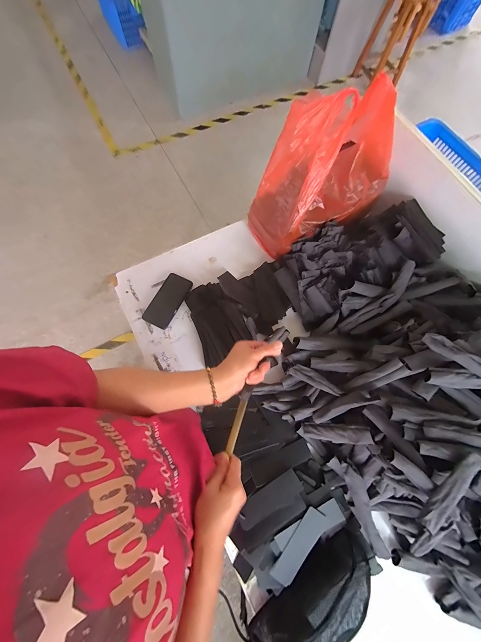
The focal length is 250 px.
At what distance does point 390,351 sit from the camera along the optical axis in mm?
562

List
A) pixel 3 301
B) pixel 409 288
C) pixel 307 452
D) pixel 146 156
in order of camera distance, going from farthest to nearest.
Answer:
pixel 146 156 → pixel 3 301 → pixel 409 288 → pixel 307 452

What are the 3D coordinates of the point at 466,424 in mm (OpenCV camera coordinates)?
(423, 193, 464)

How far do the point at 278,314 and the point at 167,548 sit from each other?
56.2 cm

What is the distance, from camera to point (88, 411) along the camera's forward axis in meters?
0.293

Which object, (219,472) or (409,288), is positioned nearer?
(219,472)

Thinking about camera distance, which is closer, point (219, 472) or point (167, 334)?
point (219, 472)

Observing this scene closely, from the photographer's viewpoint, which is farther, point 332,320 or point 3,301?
point 3,301

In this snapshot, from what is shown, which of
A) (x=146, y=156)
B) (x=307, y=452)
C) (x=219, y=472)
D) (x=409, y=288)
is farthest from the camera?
(x=146, y=156)

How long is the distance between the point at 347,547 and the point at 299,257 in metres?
0.690

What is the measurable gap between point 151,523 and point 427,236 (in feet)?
2.657

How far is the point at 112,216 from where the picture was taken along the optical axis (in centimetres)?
178.0

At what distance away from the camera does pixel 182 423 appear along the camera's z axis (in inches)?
18.66

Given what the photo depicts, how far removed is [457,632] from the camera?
588 mm

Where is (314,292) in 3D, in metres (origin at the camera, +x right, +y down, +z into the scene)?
(0.201, -0.078, 0.678)

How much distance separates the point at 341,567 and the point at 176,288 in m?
0.768

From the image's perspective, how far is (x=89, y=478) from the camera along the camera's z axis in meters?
0.219

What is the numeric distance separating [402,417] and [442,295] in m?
0.358

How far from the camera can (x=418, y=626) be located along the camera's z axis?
0.627m

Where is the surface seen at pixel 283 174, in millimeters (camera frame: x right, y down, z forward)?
(109, -372, 629)

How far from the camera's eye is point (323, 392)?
1.994 feet

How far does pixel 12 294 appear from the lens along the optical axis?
1.649m

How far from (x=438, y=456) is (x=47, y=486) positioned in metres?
0.585
